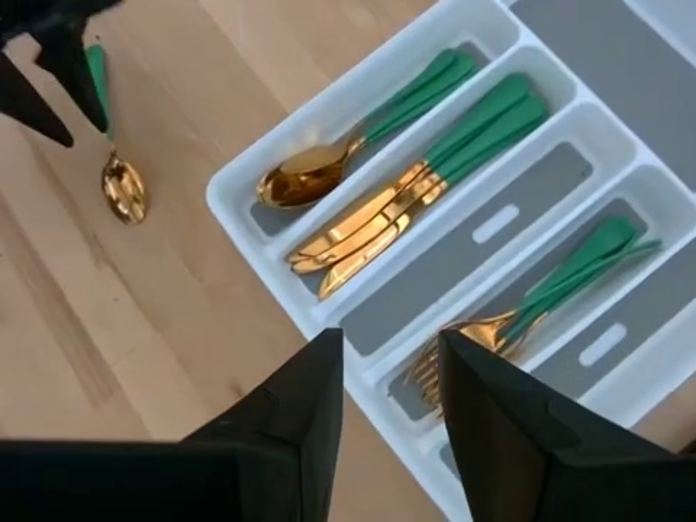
(1) Determine whether pixel <73, 81> is positioned farther from the camera than pixel <64, 103>. Answer yes or no.
Solution: No
(2) If I'm looking through this camera, how far away is pixel <447, 32>? Use cm. Number only.
Solution: 36.8
(3) As seen in the photo, which lies farther from the camera: pixel <105, 55> or pixel <376, 342>?
Solution: pixel <105, 55>
(4) What is the distance between the camera and pixel <393, 203>? Use cm. Number only.
Solution: 35.9
(5) Report the depth value at pixel <448, 450>. Use cm. Number only.
Solution: 32.1
(6) Measure pixel <393, 203> to pixel <73, 81>, straight line. Use cm. Number only.
Solution: 23.8
(7) How much distance lies between pixel <448, 450> and pixel <64, 103>, point to point? Use cm. Number only.
Solution: 42.3
